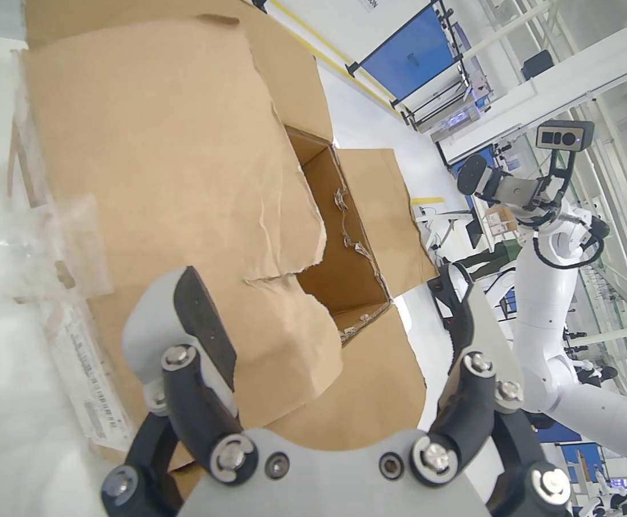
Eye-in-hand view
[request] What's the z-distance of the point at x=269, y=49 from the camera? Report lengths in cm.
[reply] 29.0 cm.
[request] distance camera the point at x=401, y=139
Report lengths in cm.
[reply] The point at x=401, y=139 sits about 399.6 cm away.
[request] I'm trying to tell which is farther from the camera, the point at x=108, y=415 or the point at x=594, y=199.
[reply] Looks like the point at x=594, y=199.
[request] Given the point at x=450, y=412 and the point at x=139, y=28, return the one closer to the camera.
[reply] The point at x=450, y=412, I think.
